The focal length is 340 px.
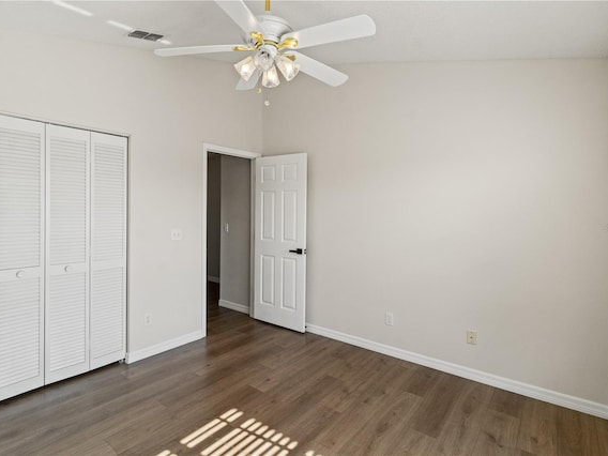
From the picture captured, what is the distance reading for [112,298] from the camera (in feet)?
10.1

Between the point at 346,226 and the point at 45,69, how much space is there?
296 centimetres

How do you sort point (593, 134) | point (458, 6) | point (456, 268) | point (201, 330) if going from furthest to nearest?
point (201, 330) > point (456, 268) > point (593, 134) > point (458, 6)

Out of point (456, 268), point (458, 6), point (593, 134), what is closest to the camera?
point (458, 6)

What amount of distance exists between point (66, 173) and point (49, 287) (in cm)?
92

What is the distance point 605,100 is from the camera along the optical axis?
2485 mm

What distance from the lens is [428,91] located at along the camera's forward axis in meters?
3.18

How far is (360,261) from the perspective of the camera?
3.66m

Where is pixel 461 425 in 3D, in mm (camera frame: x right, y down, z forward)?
(1088, 1363, 2375)

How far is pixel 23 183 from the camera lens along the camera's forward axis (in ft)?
8.27

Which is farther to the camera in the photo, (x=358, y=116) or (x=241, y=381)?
(x=358, y=116)

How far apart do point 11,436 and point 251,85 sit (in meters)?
2.76

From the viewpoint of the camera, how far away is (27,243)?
2556 millimetres

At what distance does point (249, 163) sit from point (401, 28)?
2.72 meters

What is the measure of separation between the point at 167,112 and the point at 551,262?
3.64 meters

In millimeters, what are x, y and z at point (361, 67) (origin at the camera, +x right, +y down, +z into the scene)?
(596, -1673, 3583)

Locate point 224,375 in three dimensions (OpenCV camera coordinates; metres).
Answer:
(-0.70, 1.29, 2.99)

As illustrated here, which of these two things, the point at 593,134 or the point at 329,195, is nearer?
the point at 593,134

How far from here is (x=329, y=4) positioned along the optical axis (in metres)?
2.23

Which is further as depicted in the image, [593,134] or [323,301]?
[323,301]

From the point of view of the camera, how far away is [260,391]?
2748 mm

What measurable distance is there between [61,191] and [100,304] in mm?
1024

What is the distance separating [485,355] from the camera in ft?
9.73
